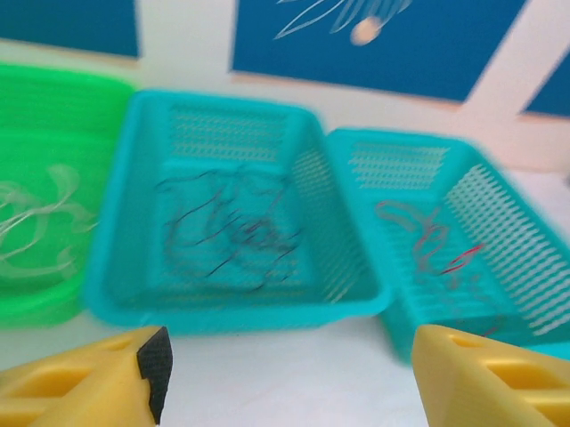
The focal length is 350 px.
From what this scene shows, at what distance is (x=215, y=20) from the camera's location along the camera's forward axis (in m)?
0.466

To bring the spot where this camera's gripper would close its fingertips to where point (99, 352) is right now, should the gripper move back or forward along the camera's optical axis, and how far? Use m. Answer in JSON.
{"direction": "back", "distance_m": 0.018}

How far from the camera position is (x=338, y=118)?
0.604m

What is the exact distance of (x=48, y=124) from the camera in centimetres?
50.4

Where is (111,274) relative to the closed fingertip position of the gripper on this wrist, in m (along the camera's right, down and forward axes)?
(-0.144, 0.016, 0.192)

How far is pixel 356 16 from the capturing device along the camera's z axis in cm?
48.7

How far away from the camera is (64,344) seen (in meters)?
0.325

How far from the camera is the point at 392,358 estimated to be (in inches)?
15.12

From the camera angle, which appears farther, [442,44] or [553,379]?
[442,44]

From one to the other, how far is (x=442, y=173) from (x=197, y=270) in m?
0.427

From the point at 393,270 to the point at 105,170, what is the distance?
0.403 metres

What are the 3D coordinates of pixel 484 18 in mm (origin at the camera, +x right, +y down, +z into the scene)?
(294, -289, 513)

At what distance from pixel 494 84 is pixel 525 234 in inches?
11.30

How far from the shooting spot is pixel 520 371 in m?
0.071

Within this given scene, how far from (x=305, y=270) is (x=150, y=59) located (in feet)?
1.198

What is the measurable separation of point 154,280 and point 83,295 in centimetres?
13.1

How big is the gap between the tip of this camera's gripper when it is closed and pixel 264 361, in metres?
0.286

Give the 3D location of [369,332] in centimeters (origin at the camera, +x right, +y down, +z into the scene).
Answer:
(9.6, 13.7, 40.1)

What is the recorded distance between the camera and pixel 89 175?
18.64 inches

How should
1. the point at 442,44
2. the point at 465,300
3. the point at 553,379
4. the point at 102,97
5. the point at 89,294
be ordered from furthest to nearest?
the point at 442,44, the point at 102,97, the point at 465,300, the point at 89,294, the point at 553,379

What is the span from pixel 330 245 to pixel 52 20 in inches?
17.75

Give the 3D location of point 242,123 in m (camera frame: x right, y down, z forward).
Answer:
(-0.064, -0.134, 0.522)

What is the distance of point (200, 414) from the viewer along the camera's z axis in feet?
1.016

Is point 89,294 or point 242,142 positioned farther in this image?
point 242,142

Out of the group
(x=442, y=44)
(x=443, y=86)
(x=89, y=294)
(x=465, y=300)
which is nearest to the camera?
(x=89, y=294)

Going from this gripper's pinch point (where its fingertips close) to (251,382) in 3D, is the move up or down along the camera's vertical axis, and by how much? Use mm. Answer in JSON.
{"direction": "down", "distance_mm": 129}
